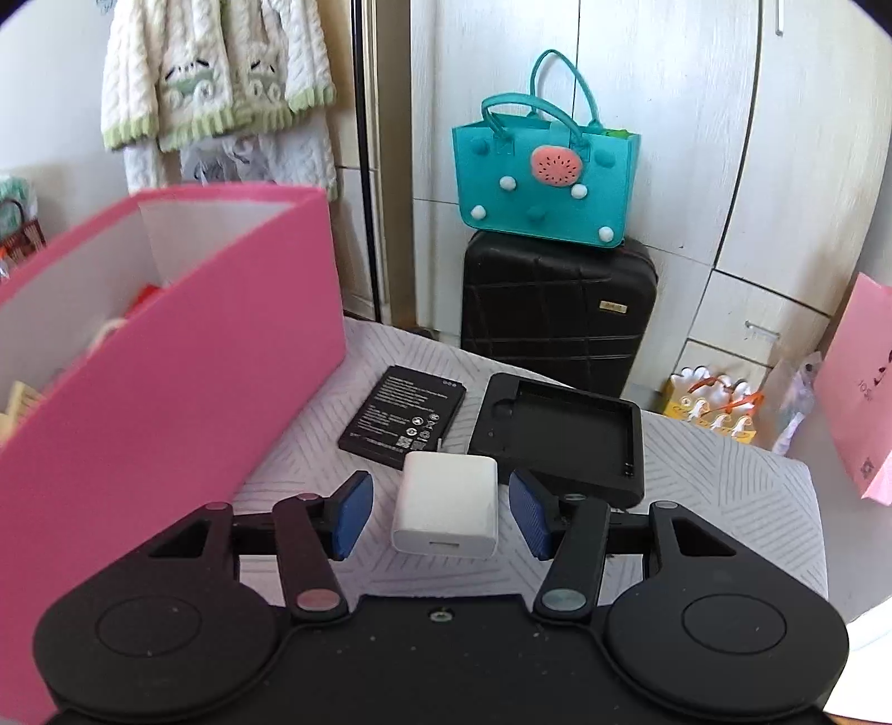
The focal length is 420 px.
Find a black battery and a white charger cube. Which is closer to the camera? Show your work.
Black battery: at (407, 414), depth ≈ 22.1 cm
White charger cube: at (447, 502), depth ≈ 16.7 cm
Comparison: 16.7 < 22.1
Answer: white charger cube
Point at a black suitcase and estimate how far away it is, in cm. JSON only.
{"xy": [562, 310], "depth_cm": 71.3}
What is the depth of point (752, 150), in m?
0.530
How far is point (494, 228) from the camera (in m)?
0.720
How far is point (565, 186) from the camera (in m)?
0.607
